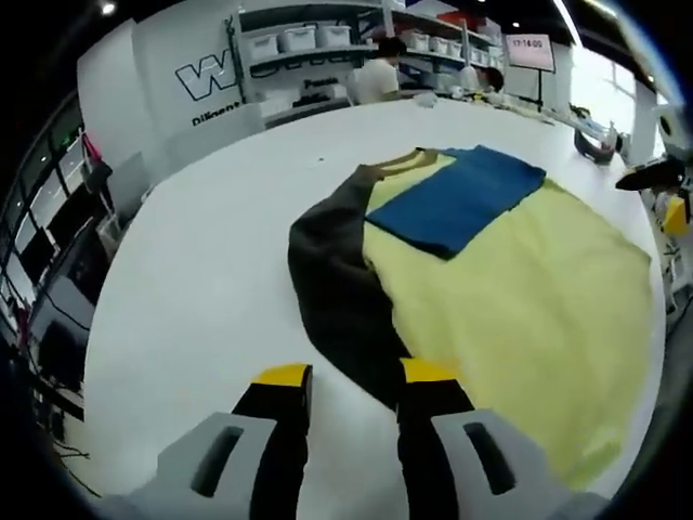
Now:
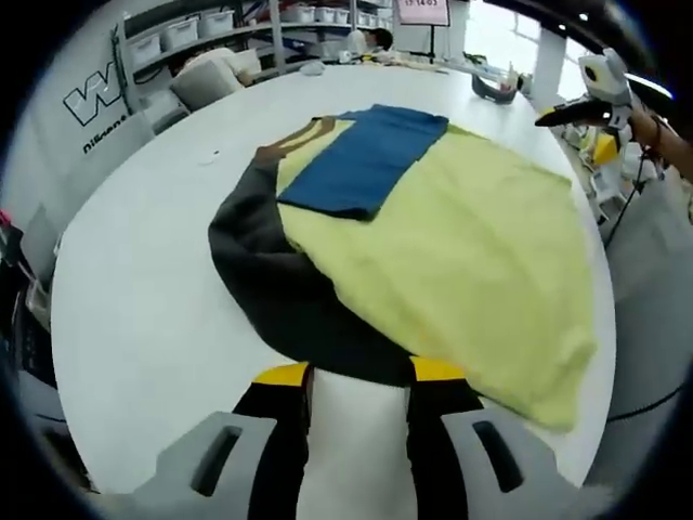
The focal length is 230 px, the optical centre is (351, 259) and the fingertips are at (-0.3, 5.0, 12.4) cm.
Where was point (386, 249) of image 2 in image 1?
[454, 290]
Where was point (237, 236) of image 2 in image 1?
[317, 240]
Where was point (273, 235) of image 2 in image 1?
[351, 249]
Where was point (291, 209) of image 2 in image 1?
[376, 230]
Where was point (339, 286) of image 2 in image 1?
[397, 312]
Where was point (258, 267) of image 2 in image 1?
[327, 272]
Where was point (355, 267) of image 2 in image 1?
[419, 298]
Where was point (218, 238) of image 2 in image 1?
[298, 237]
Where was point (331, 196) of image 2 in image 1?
[418, 227]
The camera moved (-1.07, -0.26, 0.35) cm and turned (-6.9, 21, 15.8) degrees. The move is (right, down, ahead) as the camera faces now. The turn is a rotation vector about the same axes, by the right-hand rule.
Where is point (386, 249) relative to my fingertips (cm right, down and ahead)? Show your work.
In image 1: (454, 290)
Lens distortion: too large to triangulate
Estimated depth ≈ 16.7 cm
Right of the camera = (x − centre x) × depth ÷ focal length = (386 − 351) × 16.7 ÷ 230 = 2.5 cm
Down from the camera = (y − centre y) × depth ÷ focal length = (249 − 259) × 16.7 ÷ 230 = -0.7 cm
From the fingertips = (right, down, depth) − fingertips = (2.5, -0.7, 16.7) − (-0.3, 5.0, 12.4) = (2.8, -5.7, 4.3) cm
Between the fingers? no
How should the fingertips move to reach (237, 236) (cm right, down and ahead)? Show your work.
In image 1: (317, 240)
Lens distortion: too large to triangulate
Estimated depth ≈ 14.8 cm
Right of the camera ≈ -8.1 cm
Down from the camera ≈ -1.6 cm
From the fingertips = (right, down, depth) − fingertips = (-8.1, -1.6, 14.8) − (-0.3, 5.0, 12.4) = (-7.8, -6.6, 2.4) cm
Between the fingers? no
